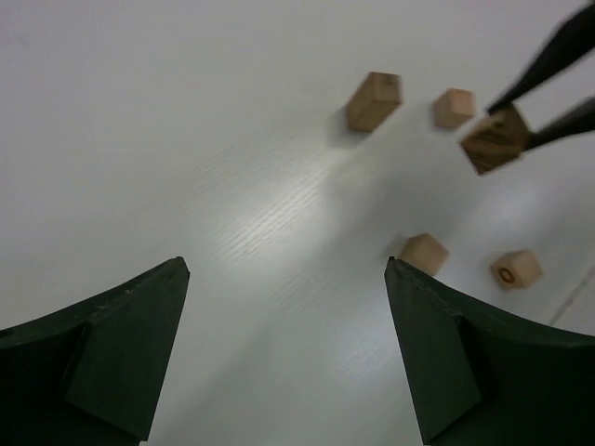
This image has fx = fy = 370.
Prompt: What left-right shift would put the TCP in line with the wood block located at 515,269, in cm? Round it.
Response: right by 22

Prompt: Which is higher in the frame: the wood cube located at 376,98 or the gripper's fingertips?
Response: the wood cube located at 376,98

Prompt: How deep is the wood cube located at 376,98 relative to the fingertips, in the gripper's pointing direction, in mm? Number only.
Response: 207

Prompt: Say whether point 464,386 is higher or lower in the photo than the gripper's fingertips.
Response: lower

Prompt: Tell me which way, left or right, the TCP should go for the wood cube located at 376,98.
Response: right

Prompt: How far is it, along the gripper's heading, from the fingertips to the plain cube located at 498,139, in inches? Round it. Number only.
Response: 4

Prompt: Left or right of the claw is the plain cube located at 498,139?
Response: right

